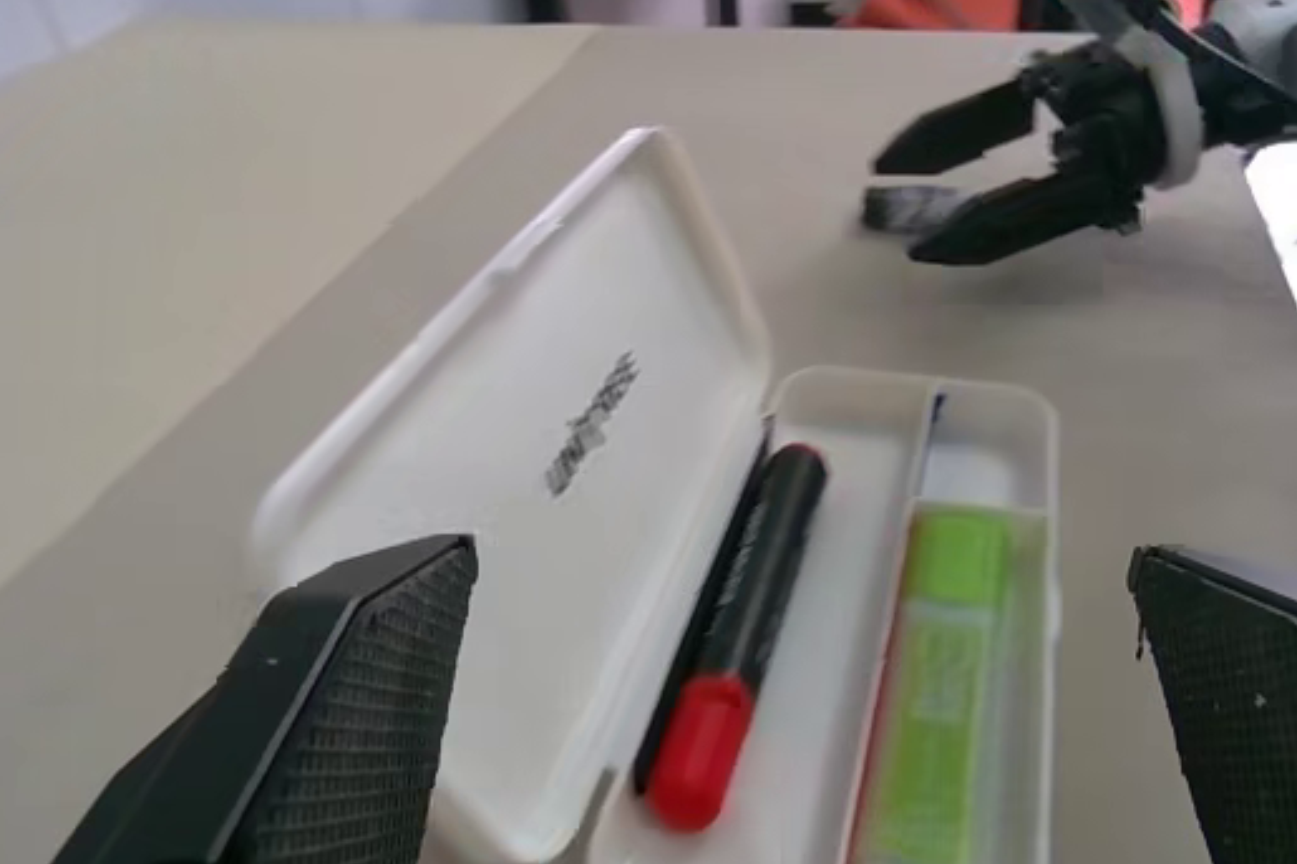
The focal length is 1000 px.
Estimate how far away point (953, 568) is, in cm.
26.8
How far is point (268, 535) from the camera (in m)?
0.156
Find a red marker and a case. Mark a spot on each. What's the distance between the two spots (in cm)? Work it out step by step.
Red marker: at (716, 706), depth ≈ 22.9 cm
Case: at (575, 416), depth ≈ 23.2 cm
Gap across the image ≈ 7.5 cm
Depth gap = 23.2 − 22.9 = 0.3 cm
Total distance = √(gap across the image² + depth gap²) = √(7.5² + 0.3²) = 7.5 cm
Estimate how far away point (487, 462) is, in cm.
20.3
